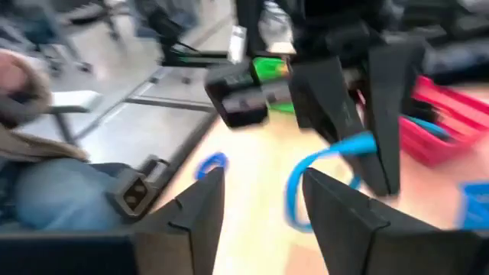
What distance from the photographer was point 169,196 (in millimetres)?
351

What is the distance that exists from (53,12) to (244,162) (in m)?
3.381

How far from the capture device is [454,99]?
365mm

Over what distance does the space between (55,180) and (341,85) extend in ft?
2.064

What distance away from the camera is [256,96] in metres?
0.173

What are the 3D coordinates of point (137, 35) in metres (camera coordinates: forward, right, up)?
(3.712, -1.603, 1.511)

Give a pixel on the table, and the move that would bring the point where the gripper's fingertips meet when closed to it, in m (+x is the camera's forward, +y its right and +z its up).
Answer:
(248, 183), offset (0.241, -0.003, -0.049)

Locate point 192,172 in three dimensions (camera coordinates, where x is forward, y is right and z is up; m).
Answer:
(0.383, -0.079, -0.056)

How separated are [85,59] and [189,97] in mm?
2048

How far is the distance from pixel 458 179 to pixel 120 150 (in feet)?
6.293

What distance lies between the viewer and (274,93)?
0.171 m

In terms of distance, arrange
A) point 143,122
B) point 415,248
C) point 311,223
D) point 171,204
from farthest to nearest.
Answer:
point 143,122 > point 311,223 > point 171,204 > point 415,248

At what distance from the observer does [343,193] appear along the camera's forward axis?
78 millimetres

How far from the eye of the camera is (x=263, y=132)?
43.4 cm

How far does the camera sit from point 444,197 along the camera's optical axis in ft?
0.971

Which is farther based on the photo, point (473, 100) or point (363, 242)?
point (473, 100)

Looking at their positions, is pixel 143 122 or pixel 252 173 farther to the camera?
pixel 143 122

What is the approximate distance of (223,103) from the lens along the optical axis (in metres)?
0.175
